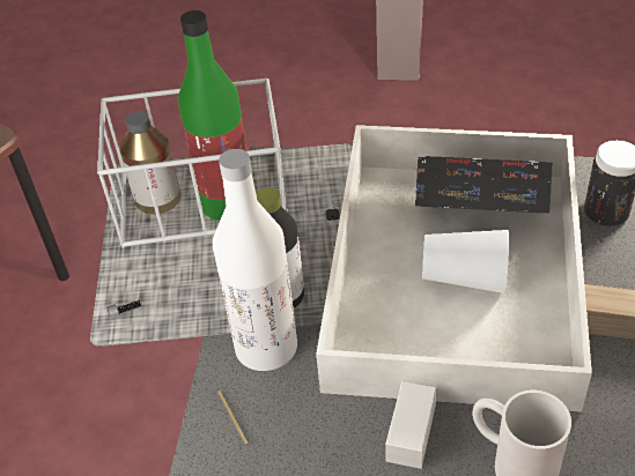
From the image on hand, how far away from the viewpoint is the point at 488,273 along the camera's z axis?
1.093 meters

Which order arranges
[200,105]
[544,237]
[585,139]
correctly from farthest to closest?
[585,139] → [544,237] → [200,105]

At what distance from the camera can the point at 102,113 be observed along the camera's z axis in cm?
122.2

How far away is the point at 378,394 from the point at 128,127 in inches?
18.83

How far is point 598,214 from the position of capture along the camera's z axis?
1.199 m

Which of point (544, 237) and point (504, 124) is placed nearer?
point (544, 237)

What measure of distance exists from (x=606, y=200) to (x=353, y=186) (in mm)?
336

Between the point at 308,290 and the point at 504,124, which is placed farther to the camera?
the point at 504,124

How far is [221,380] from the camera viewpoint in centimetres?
108.0

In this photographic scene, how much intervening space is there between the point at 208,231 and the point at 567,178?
490 mm

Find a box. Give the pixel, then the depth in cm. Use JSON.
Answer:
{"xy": [484, 184], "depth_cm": 115.0}

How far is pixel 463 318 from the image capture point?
43.95 inches

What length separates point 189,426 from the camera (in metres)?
1.039

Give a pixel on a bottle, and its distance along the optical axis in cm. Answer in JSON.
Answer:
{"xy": [253, 272], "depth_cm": 95.7}

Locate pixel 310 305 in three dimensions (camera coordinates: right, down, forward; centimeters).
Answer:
(-0.9, 8.6, 114.8)

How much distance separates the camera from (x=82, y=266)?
2.364 metres

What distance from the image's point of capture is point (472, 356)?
1.076 metres

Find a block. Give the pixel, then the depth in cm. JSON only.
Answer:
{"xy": [411, 424], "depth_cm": 97.7}

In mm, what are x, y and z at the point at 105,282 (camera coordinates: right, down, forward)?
(-275, 58, 1198)

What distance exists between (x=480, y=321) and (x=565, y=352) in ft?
0.356
